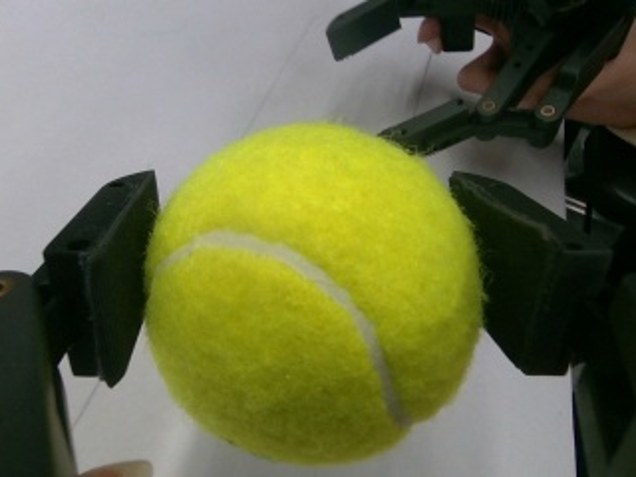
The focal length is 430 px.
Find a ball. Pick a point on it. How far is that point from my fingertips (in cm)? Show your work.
Where the fingertips would meet: pixel (293, 219), depth ≈ 10.8 cm
Ball: pixel (313, 289), depth ≈ 7.0 cm
Ahead = object depth − fingertip depth = 7.0 − 10.8 = -3.8 cm
Right of the fingertips ≈ 0.2 cm
Down from the fingertips ≈ 1.3 cm
Distance = √(ahead² + right² + down²) = √((-3.8)² + 0.2² + 1.3²) = 4.0 cm
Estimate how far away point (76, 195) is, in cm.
20.9
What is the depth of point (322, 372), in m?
0.072
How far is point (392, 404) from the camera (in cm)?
7.5
